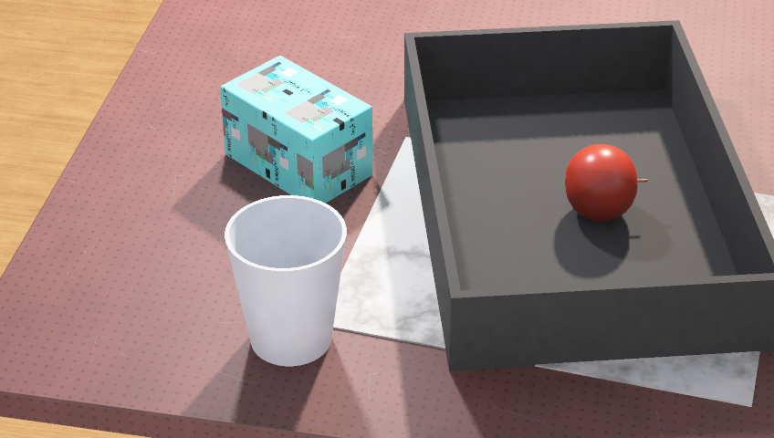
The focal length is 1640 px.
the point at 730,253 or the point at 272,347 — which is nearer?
the point at 272,347

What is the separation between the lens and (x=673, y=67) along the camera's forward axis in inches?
60.91

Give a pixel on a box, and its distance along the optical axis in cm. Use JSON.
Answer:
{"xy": [298, 130], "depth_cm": 140.5}

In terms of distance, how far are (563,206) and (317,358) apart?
0.285 meters

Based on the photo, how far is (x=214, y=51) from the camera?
5.400ft

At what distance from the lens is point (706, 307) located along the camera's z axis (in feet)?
4.133

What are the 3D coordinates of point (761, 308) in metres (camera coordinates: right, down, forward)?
(0.289, 0.069, 1.265)

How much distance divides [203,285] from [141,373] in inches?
4.45

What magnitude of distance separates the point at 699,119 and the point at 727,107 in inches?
4.58

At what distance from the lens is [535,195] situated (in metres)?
1.451

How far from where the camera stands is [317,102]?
143.9cm

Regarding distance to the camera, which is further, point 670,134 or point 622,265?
point 670,134

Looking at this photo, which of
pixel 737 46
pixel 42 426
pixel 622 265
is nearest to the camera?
pixel 622 265

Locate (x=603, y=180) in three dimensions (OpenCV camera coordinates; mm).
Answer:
(182, -33, 1378)

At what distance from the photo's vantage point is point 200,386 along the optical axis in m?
1.265

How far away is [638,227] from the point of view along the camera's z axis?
1.415 metres

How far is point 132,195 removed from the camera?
145.7cm

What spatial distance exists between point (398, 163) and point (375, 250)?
0.126 meters
